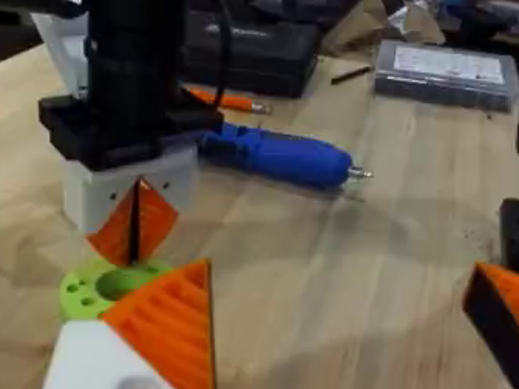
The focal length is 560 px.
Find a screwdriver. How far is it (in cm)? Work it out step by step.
Location: (295, 159)
Endpoints: (281, 179), (291, 137)
Apparent size = √((291 - 281)² + (179 - 137)²) = 43 px
Actual size ≈ 4.3 cm
Depth = focal length · actual size / apparent size = 560 · 4.3 / 43 = 56.0 cm
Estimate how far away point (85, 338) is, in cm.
14.7
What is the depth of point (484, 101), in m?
0.772
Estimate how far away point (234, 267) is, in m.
0.461
